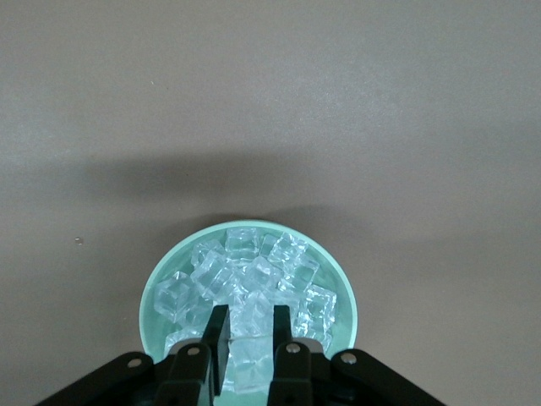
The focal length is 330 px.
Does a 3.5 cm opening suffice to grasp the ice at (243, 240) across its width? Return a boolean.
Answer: True
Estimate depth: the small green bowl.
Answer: 20.6 cm.
